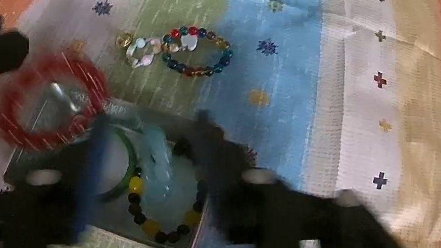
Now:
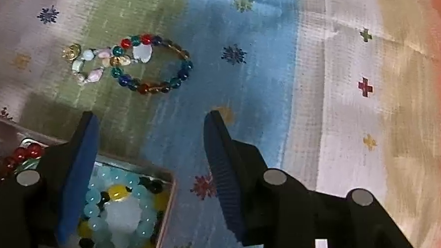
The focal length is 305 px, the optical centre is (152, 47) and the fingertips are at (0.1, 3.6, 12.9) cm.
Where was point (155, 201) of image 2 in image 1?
[195, 173]
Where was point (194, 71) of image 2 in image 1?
[234, 59]
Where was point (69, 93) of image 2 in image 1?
[122, 74]
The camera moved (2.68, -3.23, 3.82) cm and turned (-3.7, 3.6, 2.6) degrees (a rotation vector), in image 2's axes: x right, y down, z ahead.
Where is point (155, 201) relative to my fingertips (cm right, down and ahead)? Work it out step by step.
Match in image 1: (195, 173)
Lens distortion: too large to triangulate
Estimated depth ≈ 21.1 cm
Right of the camera ≈ 0.2 cm
Down from the camera ≈ 11.8 cm
Offset = (right, down, depth) - fingertips = (0.2, 11.8, 21.1) - (0.1, 3.6, 12.9) = (0.1, 8.2, 8.2) cm
Between the fingers? no
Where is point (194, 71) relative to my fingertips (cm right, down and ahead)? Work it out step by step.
Match in image 1: (234, 59)
Lens distortion: small
With the camera's turn undone = (234, 59) rotated by (3.7, -3.6, -2.6) degrees = (214, 36)
Shift in y = 36 - 71 = -35 px
Pixels from centre = 36 - 47 = -11 px
Depth = (focal length · move down - pixels from centre · move ahead) / shift = (305 · (-3.23) - (-11) · 3.82) / (-35) = (-985.15 - (-42.02)) / (-35) = -943.13 / (-35) = 26.9 cm
Right of the camera = (x - centre x) · depth / focal length = (194 - 152) · 26.9 / 305 = 3.7 cm
Down from the camera = (y - centre y) · depth / focal length = (71 - 47) · 26.9 / 305 = 2.1 cm
Offset = (right, down, depth) - fingertips = (3.7, 2.1, 26.9) - (0.1, 3.6, 12.9) = (3.6, -1.5, 14.0) cm
Between the fingers? no
